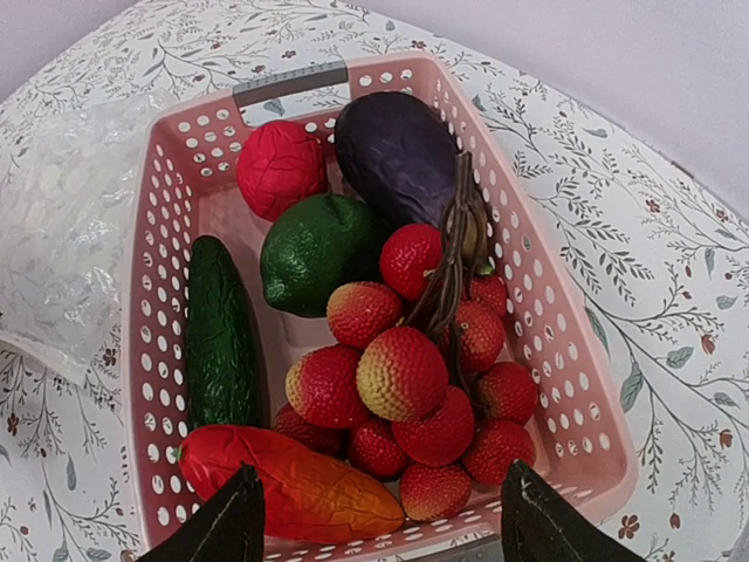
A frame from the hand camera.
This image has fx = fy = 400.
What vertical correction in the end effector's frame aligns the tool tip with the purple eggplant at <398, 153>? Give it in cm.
5.7 centimetres up
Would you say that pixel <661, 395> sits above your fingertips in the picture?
Yes
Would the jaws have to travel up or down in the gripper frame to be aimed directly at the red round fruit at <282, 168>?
Up
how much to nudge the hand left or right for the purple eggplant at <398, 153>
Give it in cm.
1.2 centimetres to the right
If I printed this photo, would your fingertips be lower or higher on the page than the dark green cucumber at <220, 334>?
Lower
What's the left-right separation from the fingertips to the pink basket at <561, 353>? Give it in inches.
3.5 inches to the right
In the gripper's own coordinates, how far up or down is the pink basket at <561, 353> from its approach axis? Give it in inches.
0.8 inches down
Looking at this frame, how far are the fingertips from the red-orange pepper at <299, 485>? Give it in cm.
~6.9 centimetres
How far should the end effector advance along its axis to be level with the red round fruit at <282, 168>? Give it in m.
~0.181 metres
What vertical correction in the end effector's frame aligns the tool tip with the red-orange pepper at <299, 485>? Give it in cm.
5.1 centimetres down
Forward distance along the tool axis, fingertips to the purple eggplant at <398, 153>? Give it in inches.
~6.7 inches
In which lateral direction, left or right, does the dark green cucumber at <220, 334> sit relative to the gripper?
Left
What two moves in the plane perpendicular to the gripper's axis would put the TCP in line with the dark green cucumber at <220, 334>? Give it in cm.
8.7 centimetres to the left, then 2.9 centimetres down
